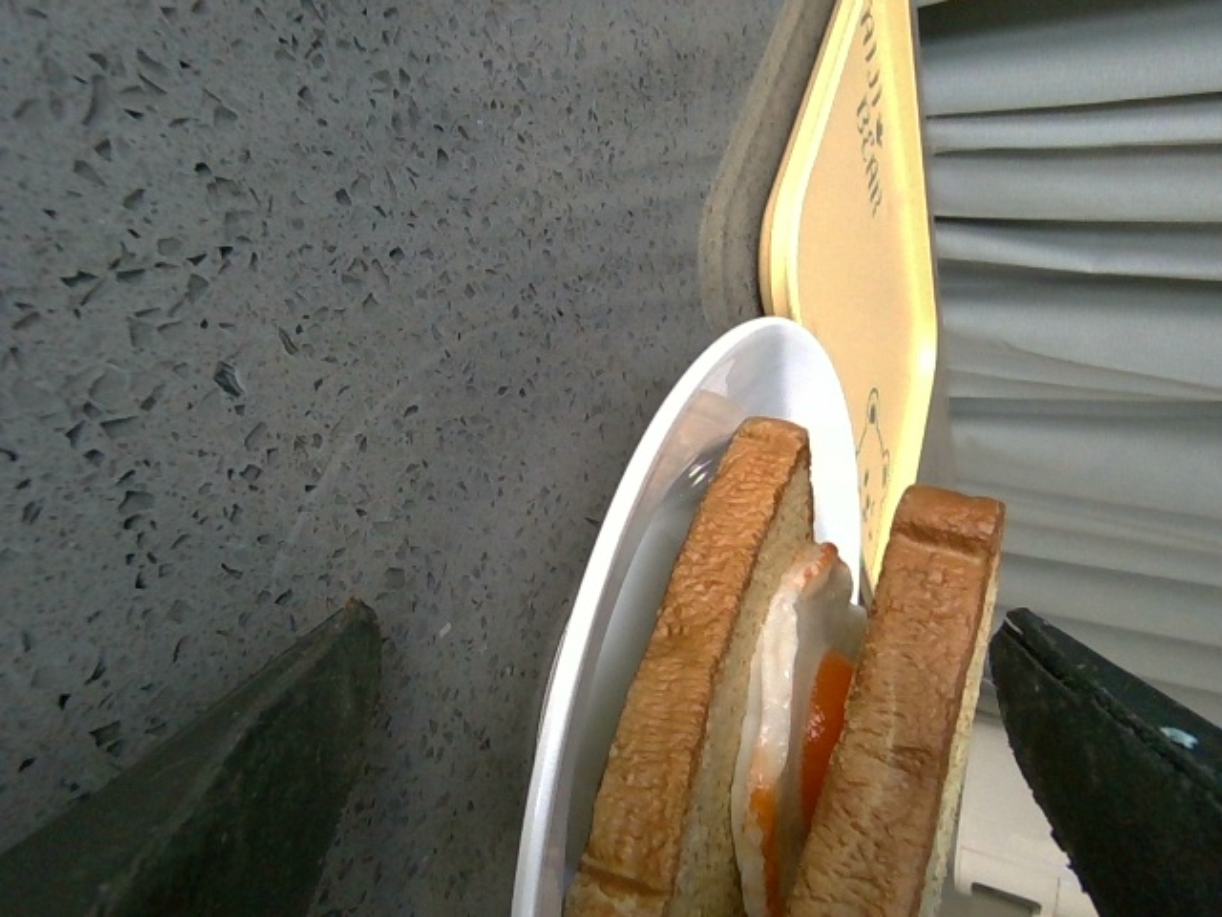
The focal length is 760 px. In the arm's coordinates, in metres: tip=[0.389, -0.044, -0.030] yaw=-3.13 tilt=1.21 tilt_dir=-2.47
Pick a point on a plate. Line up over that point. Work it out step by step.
Plate: at (766, 367)
Spot straight below the gripper: (582, 619)
Gap right in the picture ≈ 0.071 m
Gap up in the picture ≈ 0.049 m
Picture right, in the arm's axes = (cos(yaw), sin(yaw)) = (cos(-3.13), sin(-3.13)) = (-1.000, -0.012)
Picture up, in the arm's axes = (-sin(yaw), cos(yaw)) = (0.012, -1.000)
Move = gap right × picture right + gap up × picture up = 0.071 × (-1.000, -0.012) + 0.049 × (0.012, -1.000) = (-0.070, -0.050) m
Goal = tip + move = (0.389, -0.044) + (-0.070, -0.050) = (0.319, -0.094) m
Distance to move = √((-0.070)² + (-0.050)²) = 0.086 m
Lined up before moving (within 0.02 m)? 0.086 ≥ 0.02, so no
